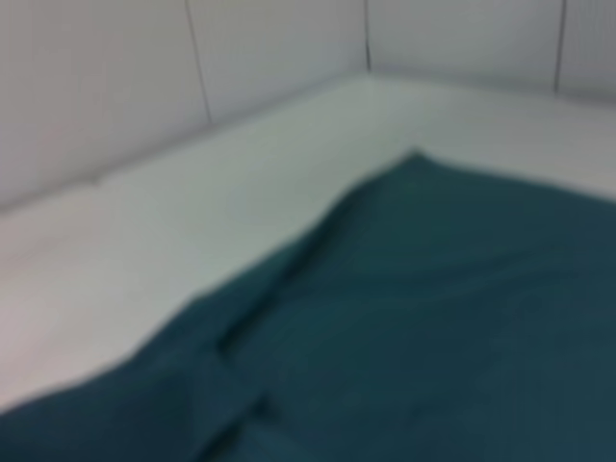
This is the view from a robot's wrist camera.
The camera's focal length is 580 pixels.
The z-distance from the camera to the white wall @ <145, 78> is 85.4 cm.
Ranking the surface at <136, 304> and the surface at <220, 60> by depth, the farther comes out as the surface at <220, 60>.
Measured from the camera, the surface at <174, 155> is 84.3 cm away.
The picture puts the surface at <90, 228> at a depth of 66.2 cm.
The estimated depth of the surface at <29, 48> from the camera is 72.6 cm.
The distance between the lens and the surface at <336, 47> is 111.4 cm.
The distance between the lens and the surface at <189, 214> is 66.5 cm.
